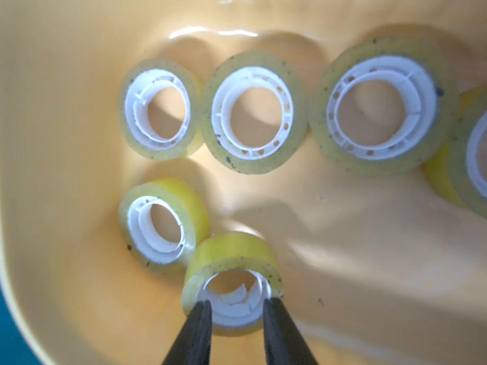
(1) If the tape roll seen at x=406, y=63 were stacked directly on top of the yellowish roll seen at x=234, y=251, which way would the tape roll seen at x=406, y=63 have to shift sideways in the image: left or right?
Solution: Left.
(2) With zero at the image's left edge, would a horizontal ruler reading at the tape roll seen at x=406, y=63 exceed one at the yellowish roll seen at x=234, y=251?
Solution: Yes.
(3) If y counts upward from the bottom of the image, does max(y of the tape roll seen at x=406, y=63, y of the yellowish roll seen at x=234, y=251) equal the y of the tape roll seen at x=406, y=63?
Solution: Yes.
